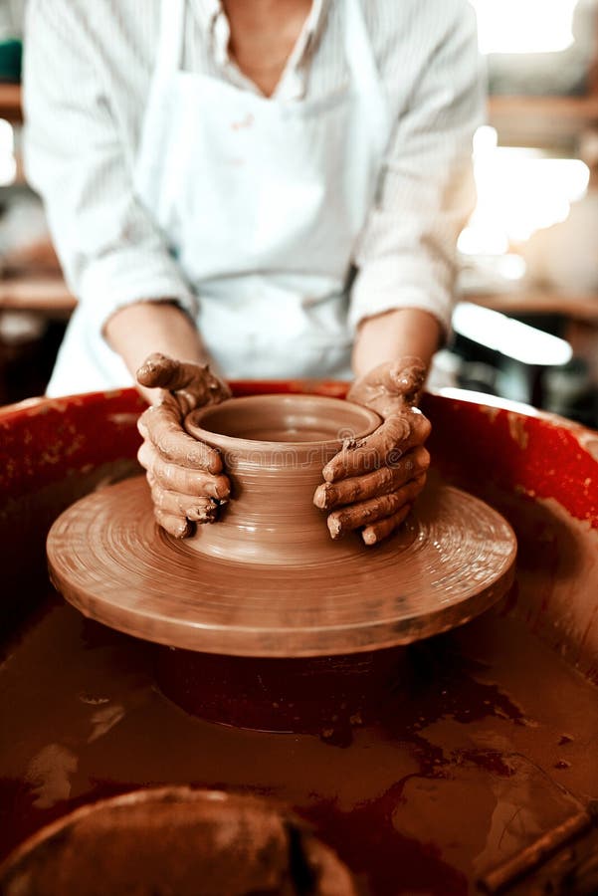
| range to the clay rim seen at (x=279, y=445) (metres) | 0.711 |
| range to the spinning clay disc (metres) | 0.681 |
| range to the clay pot seen at (x=277, y=475) (metres) | 0.718 |
| range to point (x=442, y=767) (metres) | 0.709 |
| range to point (x=368, y=169) (metres) | 1.066 |
| range to point (x=174, y=51) (metres) | 0.989 |
| camera range to point (x=247, y=508) (metres) | 0.730 |
| dist the spinning clay disc seen at (x=279, y=592) to the clay rim seen at (x=279, y=445) (metres) | 0.094 |
